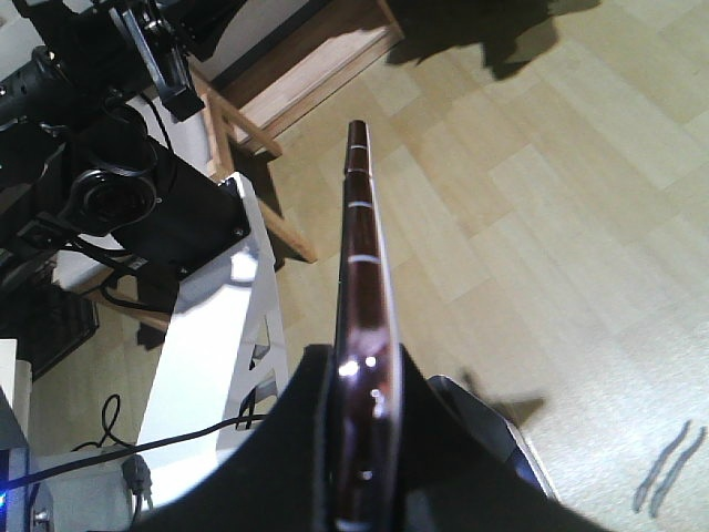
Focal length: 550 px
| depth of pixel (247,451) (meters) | 0.078 |
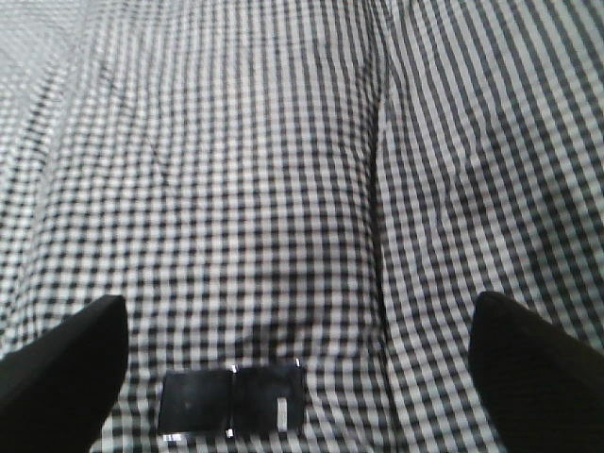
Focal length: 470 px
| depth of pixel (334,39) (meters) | 0.778 |
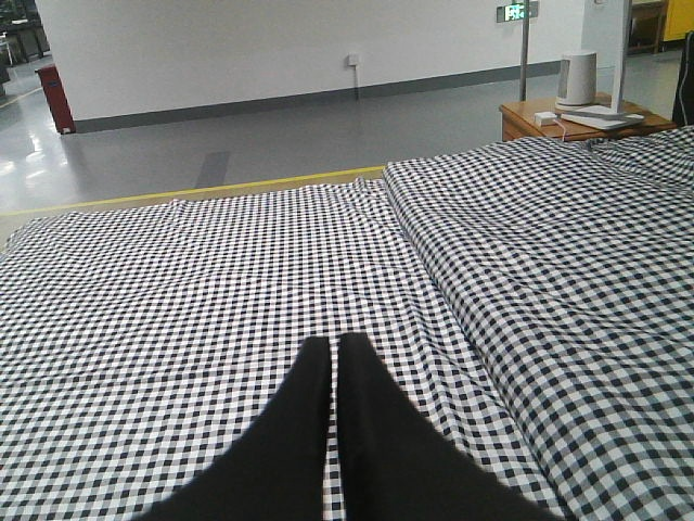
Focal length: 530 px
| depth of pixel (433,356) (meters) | 0.782 |
